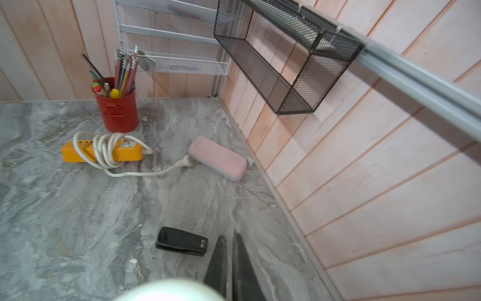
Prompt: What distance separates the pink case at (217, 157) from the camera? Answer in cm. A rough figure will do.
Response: 49 cm.

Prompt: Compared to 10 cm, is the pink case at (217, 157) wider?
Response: No.

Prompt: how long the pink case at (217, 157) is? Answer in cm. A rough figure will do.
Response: 17 cm.

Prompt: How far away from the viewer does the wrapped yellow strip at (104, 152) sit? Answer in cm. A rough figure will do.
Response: 37 cm.

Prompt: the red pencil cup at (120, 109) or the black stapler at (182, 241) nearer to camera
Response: The black stapler.

